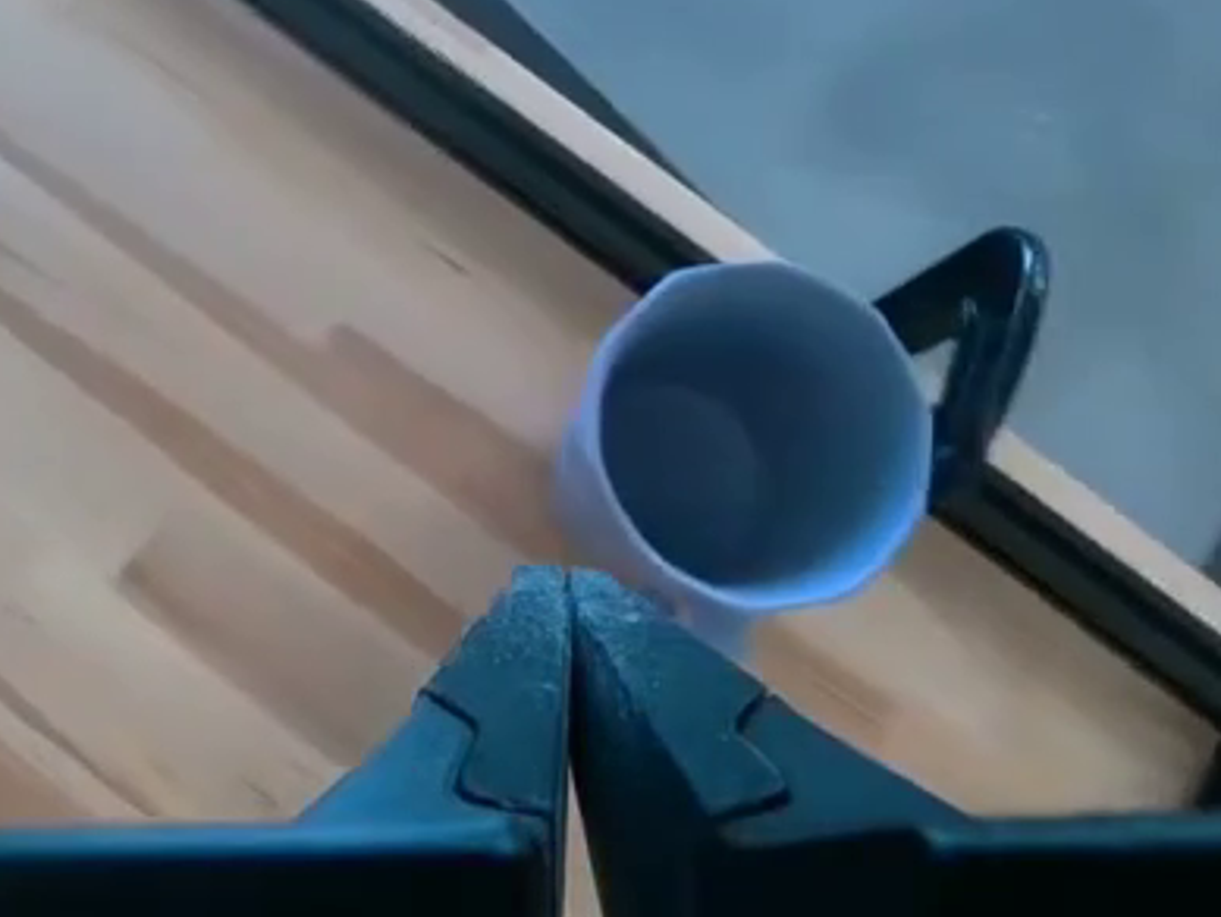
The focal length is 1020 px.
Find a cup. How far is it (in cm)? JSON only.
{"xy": [758, 463], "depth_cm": 33.0}
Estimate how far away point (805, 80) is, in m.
1.285
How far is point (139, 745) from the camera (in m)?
0.316
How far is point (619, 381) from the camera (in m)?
0.325
